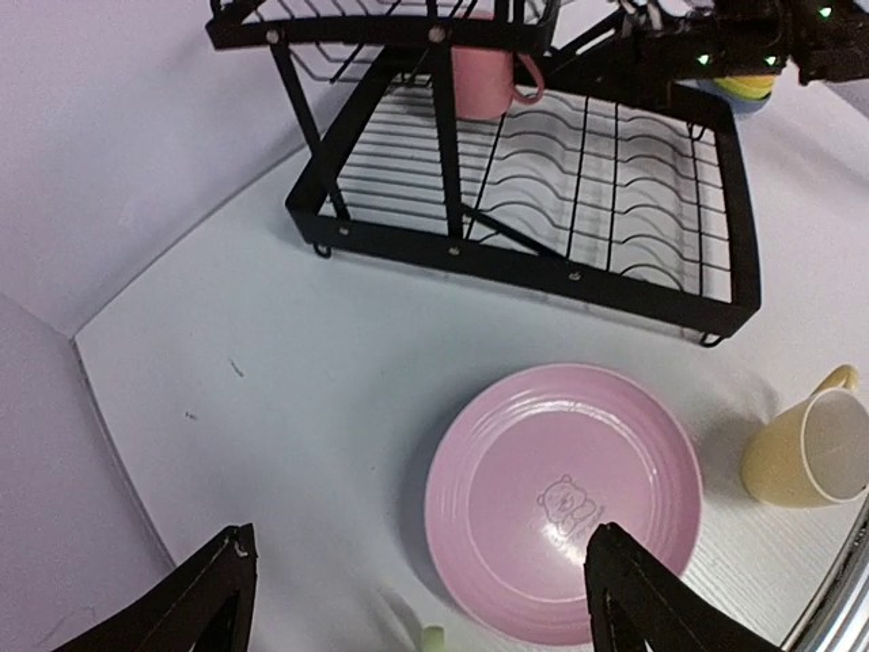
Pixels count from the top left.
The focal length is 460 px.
[request] If the gripper moves 130mm in the direction it points, is it still short of the pink plate near 565,448, or not? (Y/N)
[reply] Y
[request] Distance from the end of the fingers to the mug near 780,465, please.
[reply] 295mm in a straight line.
[request] In this wrist-cam shot, is the pink plate near 565,448 on the left or the right side of the fingers?
[reply] That's right.
